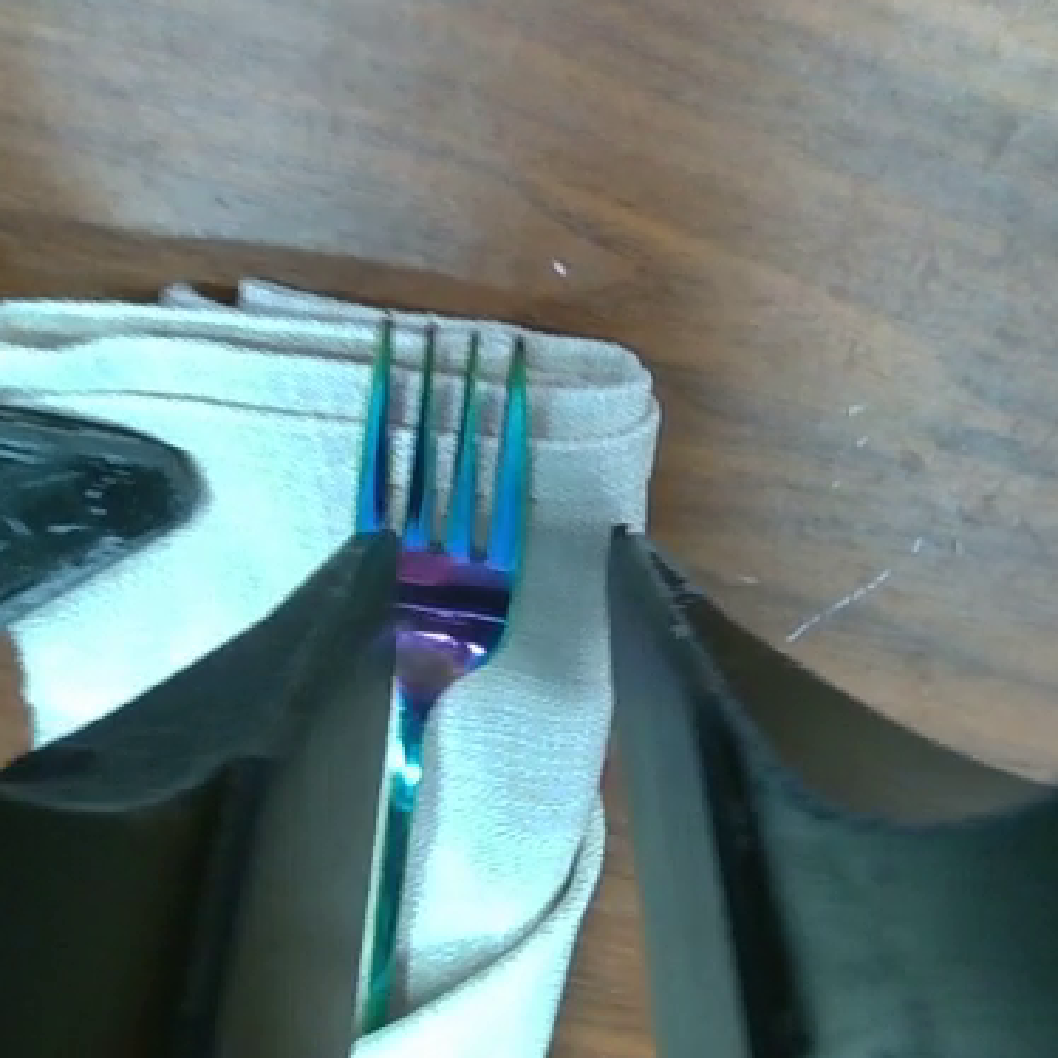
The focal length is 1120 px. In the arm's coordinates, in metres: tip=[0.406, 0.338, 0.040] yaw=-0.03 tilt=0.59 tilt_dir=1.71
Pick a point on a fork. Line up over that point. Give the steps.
Fork: at (451, 609)
Going straight down, the gripper lands at: (500, 550)
Offset right in the image: about -0.007 m
Offset up in the image: about -0.009 m
Image right, in the arm's axes = (cos(yaw), sin(yaw)) = (cos(-0.03), sin(-0.03)) = (1.000, -0.030)
Image up, in the arm's axes = (-sin(yaw), cos(yaw)) = (0.030, 1.000)
Move = offset right * image right + offset up * image up = -0.007 * (1.000, -0.030) + (-0.009) * (0.030, 1.000) = (-0.007, -0.009) m
New position = tip + move = (0.406, 0.338) + (-0.007, -0.009) = (0.399, 0.329) m
Distance to move = sqrt((-0.007)^2 + (-0.009)^2) = 0.011 m
Already lined up (within 0.02 m)? 0.011 < 0.02, so yes
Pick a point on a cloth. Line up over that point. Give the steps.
Cloth: at (250, 383)
Going straight down, the gripper lands at: (500, 550)
Offset right in the image: about -0.033 m
Offset up in the image: about 0.023 m
Image right, in the arm's axes = (cos(yaw), sin(yaw)) = (cos(-0.03), sin(-0.03)) = (1.000, -0.030)
Image up, in the arm's axes = (-sin(yaw), cos(yaw)) = (0.030, 1.000)
Move = offset right * image right + offset up * image up = -0.033 * (1.000, -0.030) + 0.023 * (0.030, 1.000) = (-0.032, 0.024) m
New position = tip + move = (0.406, 0.338) + (-0.032, 0.024) = (0.374, 0.362) m
Distance to move = sqrt((-0.032)^2 + 0.024^2) = 0.040 m
Already lined up (within 0.02 m)? 0.040 >= 0.02, so no
